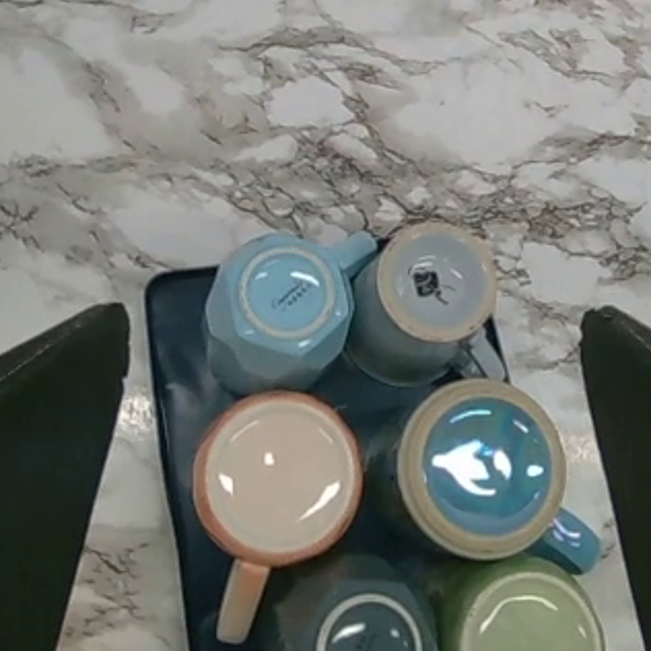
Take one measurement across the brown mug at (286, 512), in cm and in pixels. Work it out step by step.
Real size ≈ 7.4 cm
Edge pixels: (205, 526), (359, 500)
Size in the image = √((359 − 205)² + (526 − 500)²) = 156 px
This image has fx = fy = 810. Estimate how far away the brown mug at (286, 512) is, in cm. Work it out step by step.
Distance from the camera = focal length × real size / size in the image = 810 × 7.4 / 156 = 38.4 cm
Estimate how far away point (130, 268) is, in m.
0.498
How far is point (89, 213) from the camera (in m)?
0.505
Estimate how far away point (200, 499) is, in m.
0.382
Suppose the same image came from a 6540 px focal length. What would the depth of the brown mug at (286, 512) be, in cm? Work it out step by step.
Distance from the camera = focal length × real size / size in the image = 6540 × 7.4 / 156 = 310.2 cm
